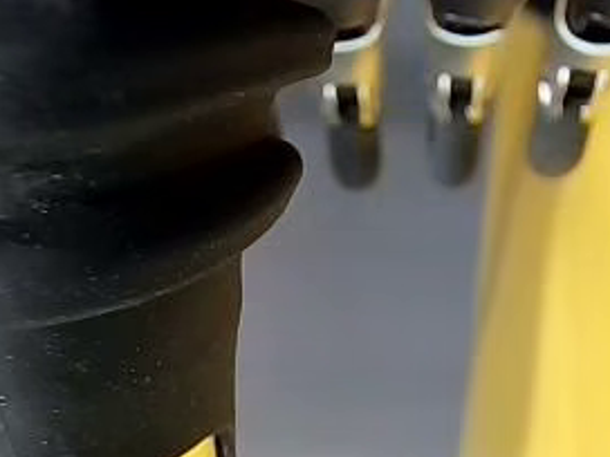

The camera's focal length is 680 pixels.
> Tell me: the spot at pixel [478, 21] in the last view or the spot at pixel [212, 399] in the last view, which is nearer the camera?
The spot at pixel [212, 399] in the last view.
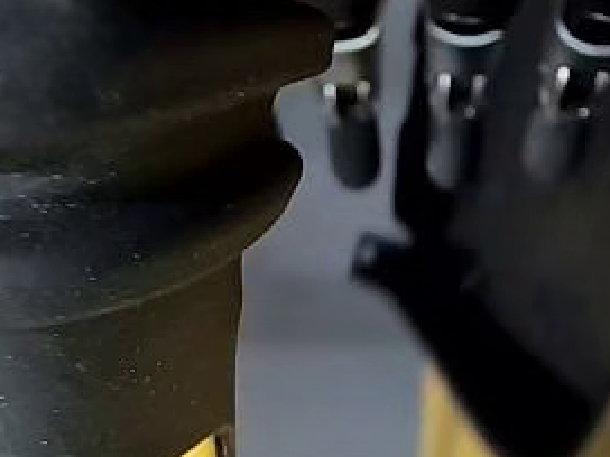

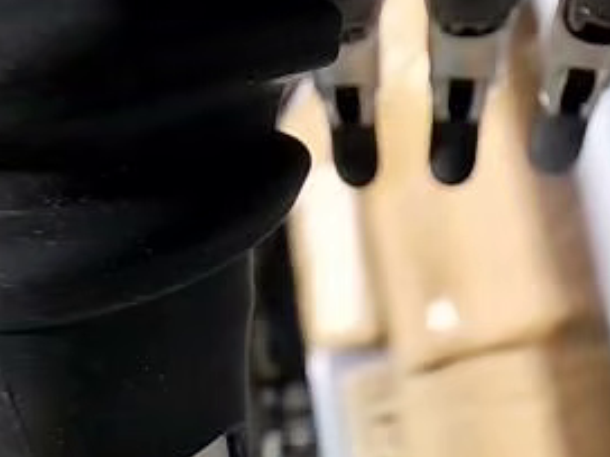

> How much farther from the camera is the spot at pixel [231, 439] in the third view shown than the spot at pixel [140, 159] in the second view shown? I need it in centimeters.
2.7 centimeters.
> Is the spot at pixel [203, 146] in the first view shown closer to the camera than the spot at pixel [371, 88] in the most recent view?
Yes.
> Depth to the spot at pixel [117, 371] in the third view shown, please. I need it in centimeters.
Approx. 6.8 centimeters.
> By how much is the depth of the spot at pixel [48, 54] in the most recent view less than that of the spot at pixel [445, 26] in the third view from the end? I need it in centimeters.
8.3 centimeters.
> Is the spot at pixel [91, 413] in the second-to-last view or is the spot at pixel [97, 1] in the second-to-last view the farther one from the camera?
The spot at pixel [91, 413] in the second-to-last view.
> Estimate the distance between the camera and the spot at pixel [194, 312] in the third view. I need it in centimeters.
Approx. 7.0 centimeters.
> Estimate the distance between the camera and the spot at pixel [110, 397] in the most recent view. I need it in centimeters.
Approx. 7.0 centimeters.
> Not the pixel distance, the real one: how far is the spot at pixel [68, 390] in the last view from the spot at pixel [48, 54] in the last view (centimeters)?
Approx. 3.3 centimeters.
